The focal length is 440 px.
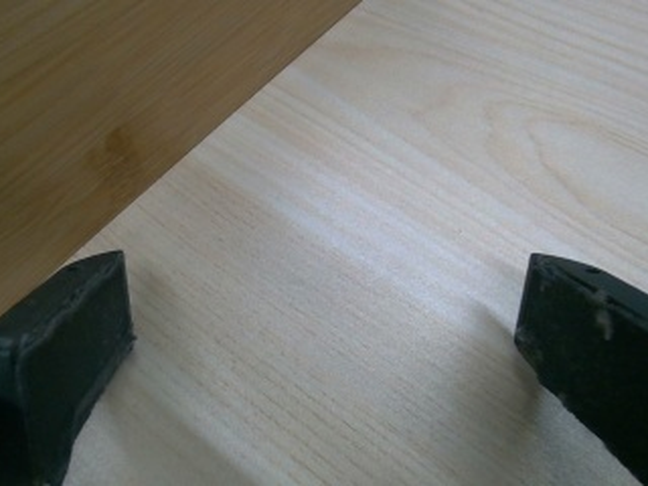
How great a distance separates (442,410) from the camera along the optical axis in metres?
0.10

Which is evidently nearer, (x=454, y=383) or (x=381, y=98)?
(x=454, y=383)

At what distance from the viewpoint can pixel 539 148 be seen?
13.2 centimetres

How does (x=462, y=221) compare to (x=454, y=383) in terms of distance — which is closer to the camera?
(x=454, y=383)

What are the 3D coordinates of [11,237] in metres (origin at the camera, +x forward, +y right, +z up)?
(0.086, -0.065, 0.001)

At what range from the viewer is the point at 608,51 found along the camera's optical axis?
155 millimetres

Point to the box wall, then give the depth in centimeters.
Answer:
(7, 130), 7.3 centimeters

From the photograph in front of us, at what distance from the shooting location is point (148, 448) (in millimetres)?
86

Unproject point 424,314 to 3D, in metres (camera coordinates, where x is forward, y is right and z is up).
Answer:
(0.105, 0.023, -0.017)

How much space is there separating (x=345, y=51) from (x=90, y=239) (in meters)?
0.10

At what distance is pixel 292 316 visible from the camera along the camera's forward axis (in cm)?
10.2

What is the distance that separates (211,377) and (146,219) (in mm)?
45

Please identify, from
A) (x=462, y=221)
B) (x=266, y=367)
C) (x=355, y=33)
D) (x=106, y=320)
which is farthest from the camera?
(x=355, y=33)

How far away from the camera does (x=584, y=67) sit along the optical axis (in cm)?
15.0

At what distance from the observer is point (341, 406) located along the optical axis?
0.09 meters

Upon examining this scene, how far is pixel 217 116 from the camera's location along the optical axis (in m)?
0.12

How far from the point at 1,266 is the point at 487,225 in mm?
115

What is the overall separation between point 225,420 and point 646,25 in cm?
18.7
